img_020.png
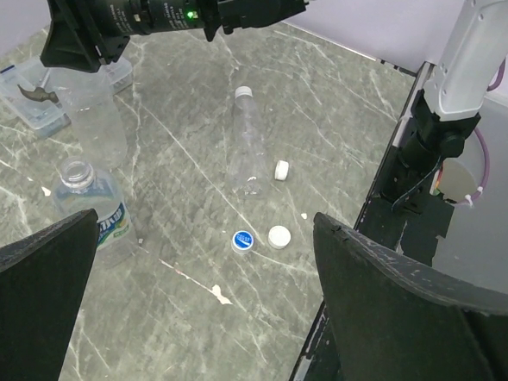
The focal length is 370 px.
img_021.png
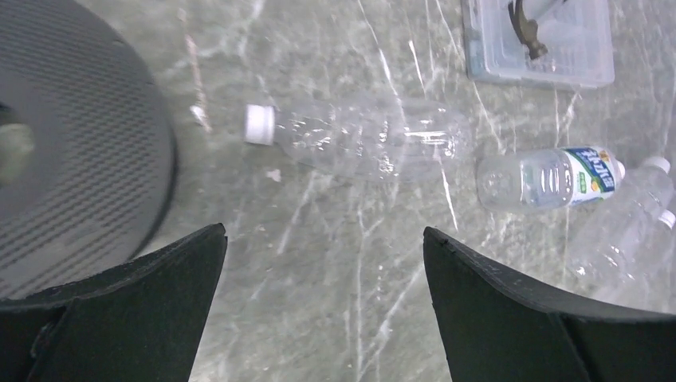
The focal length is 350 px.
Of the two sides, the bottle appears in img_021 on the right.
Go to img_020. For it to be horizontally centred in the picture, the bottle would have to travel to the right.
